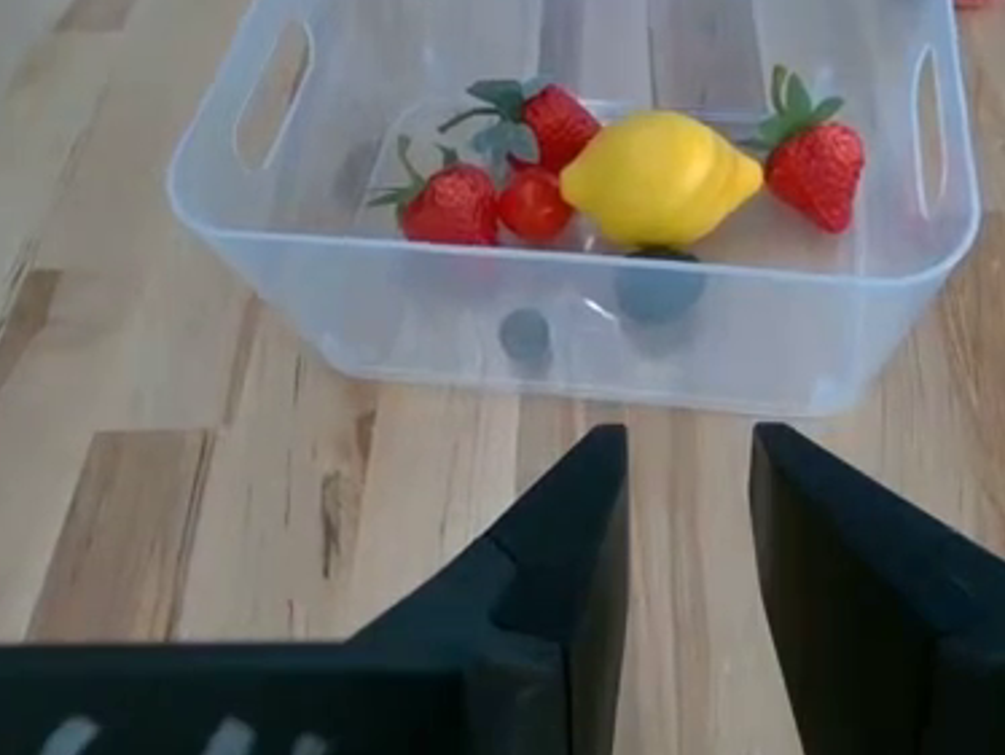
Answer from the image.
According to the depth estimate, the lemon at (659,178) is 0.27 metres from the camera.
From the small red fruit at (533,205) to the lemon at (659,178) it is 0.04 metres.
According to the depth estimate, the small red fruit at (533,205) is 0.29 metres from the camera.
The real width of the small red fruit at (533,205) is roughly 0.02 metres.
